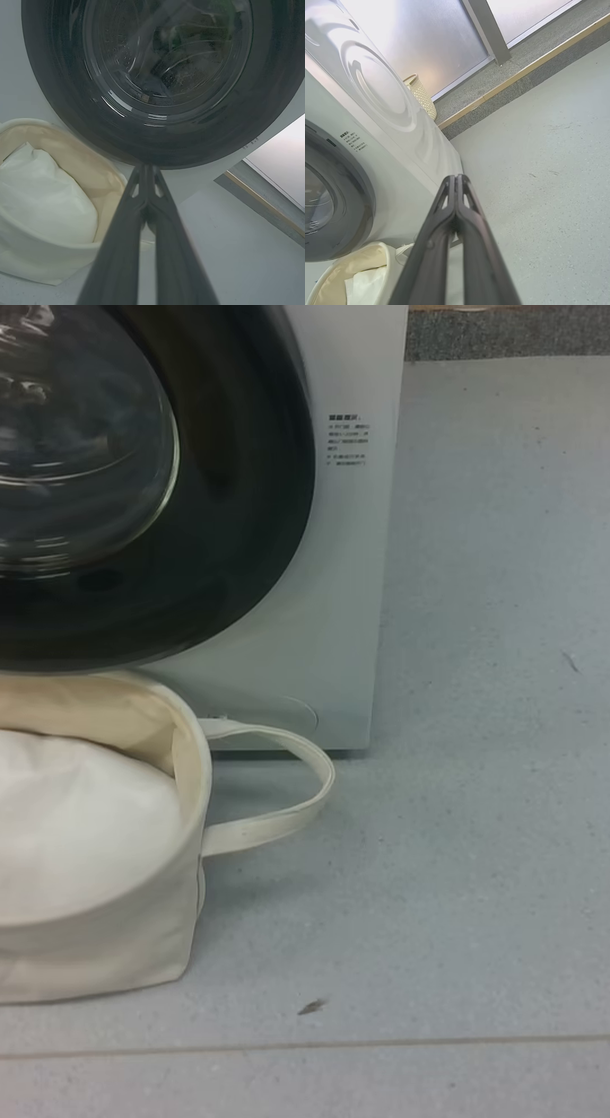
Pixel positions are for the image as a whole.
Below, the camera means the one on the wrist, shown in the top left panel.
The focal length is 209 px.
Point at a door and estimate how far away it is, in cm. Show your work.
Location: (59, 84)
Edges: (39, 84), (300, 84)
Apparent size = 300 − 39 = 261 px
True size ≈ 47.8 cm
Distance from the camera = focal length × true size / apparent size = 209 × 47.8 / 261 = 38.3 cm
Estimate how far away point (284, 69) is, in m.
0.345
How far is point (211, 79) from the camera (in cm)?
41.7
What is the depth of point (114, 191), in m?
0.524
